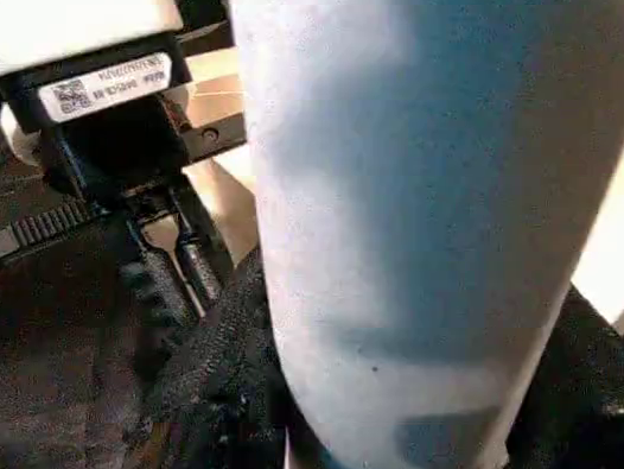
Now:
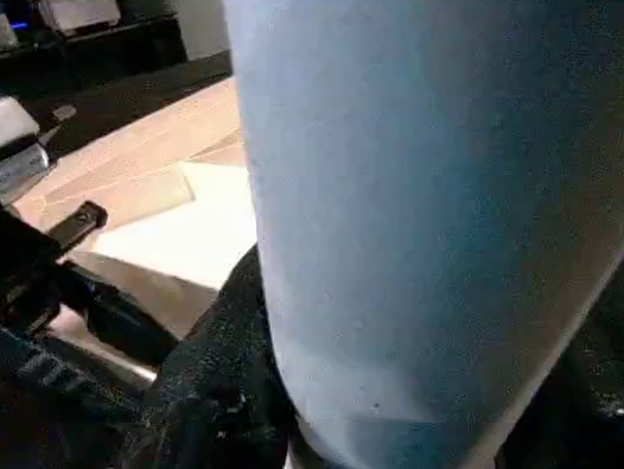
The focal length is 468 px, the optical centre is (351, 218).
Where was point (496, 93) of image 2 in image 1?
moved
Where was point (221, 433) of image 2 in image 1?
on the gripper
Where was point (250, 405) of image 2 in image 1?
on the gripper
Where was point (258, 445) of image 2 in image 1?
on the gripper
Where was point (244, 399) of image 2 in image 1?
on the gripper
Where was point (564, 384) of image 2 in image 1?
on the gripper
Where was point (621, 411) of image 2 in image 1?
on the gripper
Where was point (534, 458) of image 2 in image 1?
on the gripper
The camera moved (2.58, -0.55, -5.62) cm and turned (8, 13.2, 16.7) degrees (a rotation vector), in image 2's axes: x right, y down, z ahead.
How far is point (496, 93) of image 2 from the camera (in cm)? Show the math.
Match in image 1: it moved, so can't triangulate
Depth ~ 3.7 cm
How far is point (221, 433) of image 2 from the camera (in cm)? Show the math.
Match in image 1: it moves with the camera, so can't triangulate
Depth ~ 6.5 cm
